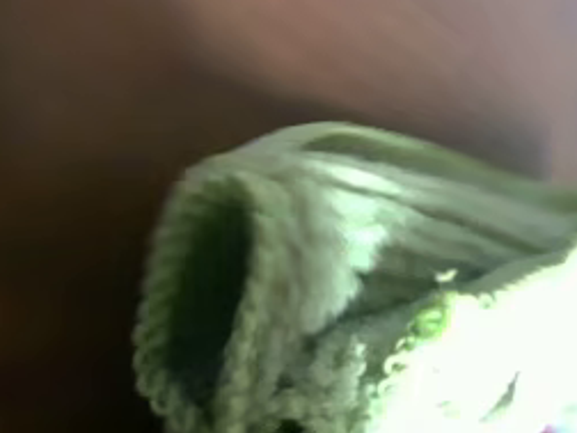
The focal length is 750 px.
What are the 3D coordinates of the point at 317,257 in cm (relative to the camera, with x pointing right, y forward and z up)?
(0.4, 10.2, -0.6)

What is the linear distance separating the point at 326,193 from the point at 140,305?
0.034 metres

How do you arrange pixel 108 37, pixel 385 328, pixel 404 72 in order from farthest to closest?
pixel 404 72, pixel 385 328, pixel 108 37

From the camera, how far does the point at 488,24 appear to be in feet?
0.565

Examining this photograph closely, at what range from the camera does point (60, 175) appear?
79 millimetres

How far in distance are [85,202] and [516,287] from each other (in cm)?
7.9

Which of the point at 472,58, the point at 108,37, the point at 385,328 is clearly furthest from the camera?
the point at 472,58

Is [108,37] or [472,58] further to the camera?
[472,58]

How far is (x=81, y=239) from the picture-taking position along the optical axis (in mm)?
82

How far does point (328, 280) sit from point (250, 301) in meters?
0.018

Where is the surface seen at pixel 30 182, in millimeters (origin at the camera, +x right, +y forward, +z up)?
(-27, 76, 3)

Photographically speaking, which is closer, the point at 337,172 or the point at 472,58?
the point at 337,172

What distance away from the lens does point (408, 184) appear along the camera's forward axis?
0.127m

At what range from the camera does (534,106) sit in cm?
20.1

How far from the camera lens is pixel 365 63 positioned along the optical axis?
12.9 cm

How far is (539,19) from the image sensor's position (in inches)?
7.86

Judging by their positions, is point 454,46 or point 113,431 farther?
point 454,46

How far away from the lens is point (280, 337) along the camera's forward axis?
91 millimetres

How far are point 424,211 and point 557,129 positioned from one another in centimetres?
10.8

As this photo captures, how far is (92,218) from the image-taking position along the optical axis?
8.3 cm

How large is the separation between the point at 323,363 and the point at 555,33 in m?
0.153

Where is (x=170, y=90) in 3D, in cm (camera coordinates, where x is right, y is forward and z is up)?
(-1.5, 9.2, 1.5)

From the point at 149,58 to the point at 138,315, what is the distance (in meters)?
0.031
